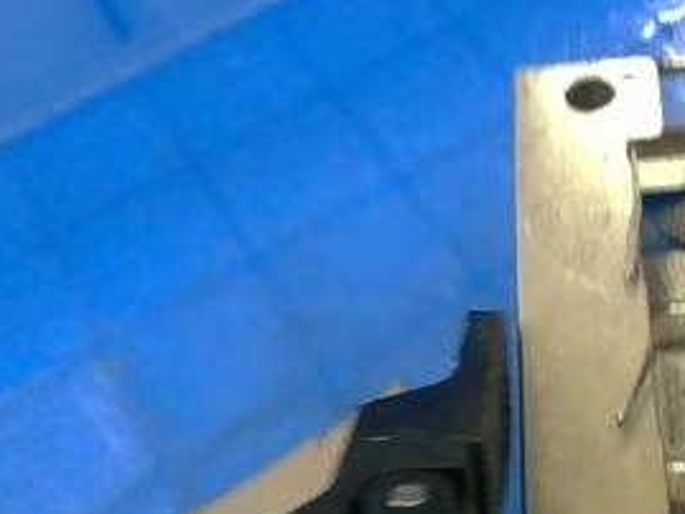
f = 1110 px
> What's the range from the camera to the surface at 296,52? Tell me briefly.
Close to 31.0cm.
> Checking: how far is the surface at 202,441 from my camera right now? Tell me briefly.
Roughly 24.1cm from the viewpoint.
> Need depth of the surface at 439,138 from the camera. Tell me briefly.
About 27.4cm.
> ok so the surface at 375,202 and the surface at 301,36, which one is further away from the camera in this shot
Answer in a sentence.
The surface at 301,36 is deeper.
> So which is further, the surface at 34,494 or the surface at 39,54? Answer in a sentence.
I'd go with the surface at 39,54.
> I'd like to know the distance between the surface at 202,441 and the surface at 34,494. Tell me briefly.
Approximately 3.7cm.
